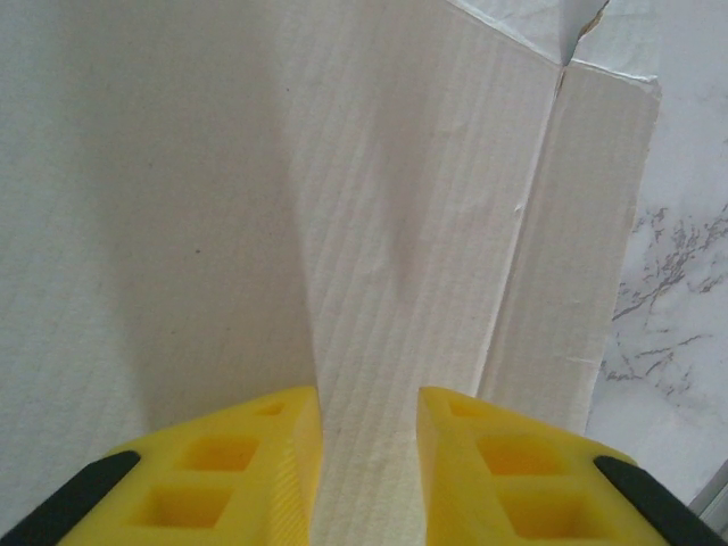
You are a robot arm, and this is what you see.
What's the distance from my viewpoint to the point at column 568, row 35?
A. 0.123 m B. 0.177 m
A.
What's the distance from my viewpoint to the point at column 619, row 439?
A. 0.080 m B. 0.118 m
B.
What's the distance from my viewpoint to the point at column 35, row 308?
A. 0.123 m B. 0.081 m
B.
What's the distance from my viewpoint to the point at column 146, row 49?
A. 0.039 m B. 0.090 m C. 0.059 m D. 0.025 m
B.
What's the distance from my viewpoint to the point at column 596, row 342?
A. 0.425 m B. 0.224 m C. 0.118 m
C.
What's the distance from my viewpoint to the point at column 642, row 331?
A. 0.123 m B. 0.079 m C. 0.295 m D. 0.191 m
A.
